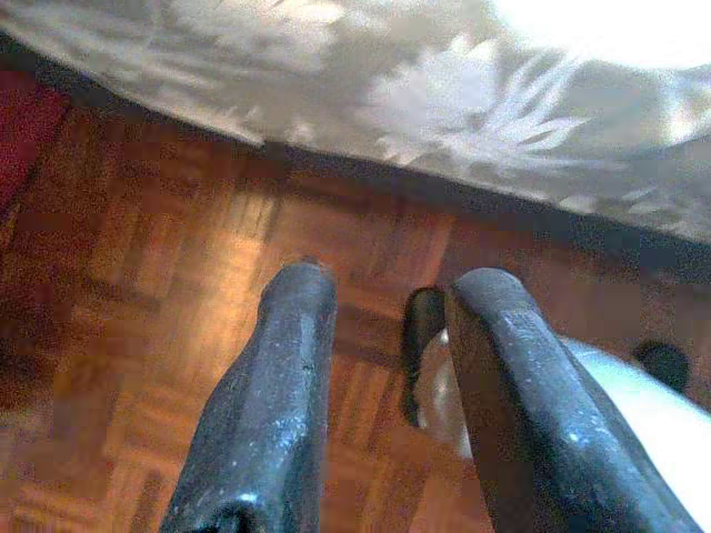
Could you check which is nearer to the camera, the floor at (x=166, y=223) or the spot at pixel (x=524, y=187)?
The spot at pixel (x=524, y=187)
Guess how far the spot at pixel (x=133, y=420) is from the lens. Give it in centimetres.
About 69.9 cm
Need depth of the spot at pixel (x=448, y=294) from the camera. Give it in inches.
About 4.2 in
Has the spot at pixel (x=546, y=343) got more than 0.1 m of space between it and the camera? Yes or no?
No
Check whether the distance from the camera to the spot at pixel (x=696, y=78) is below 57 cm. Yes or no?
Yes
